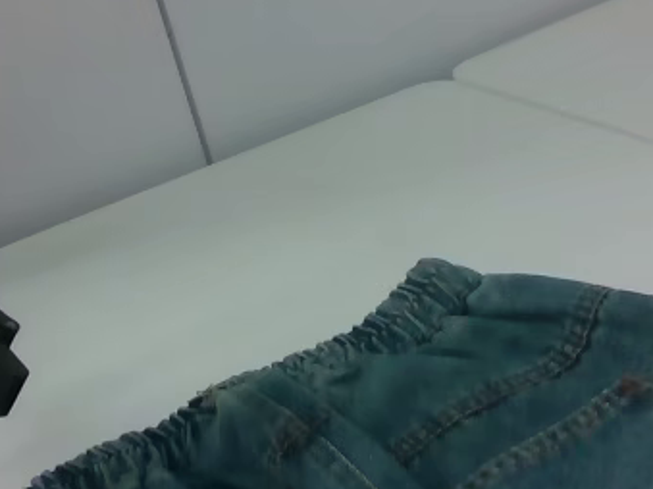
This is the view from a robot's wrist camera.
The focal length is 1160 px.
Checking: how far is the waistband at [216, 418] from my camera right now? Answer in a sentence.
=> Measured from the camera, the waistband at [216, 418] is 48.6 cm away.
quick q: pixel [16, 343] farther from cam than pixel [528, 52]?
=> no
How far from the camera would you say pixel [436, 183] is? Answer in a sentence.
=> Pixel [436, 183] lies at roughly 74.0 cm from the camera.
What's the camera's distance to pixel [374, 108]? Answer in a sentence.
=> The distance from the camera to pixel [374, 108] is 90.7 cm.
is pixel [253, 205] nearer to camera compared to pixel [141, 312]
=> no
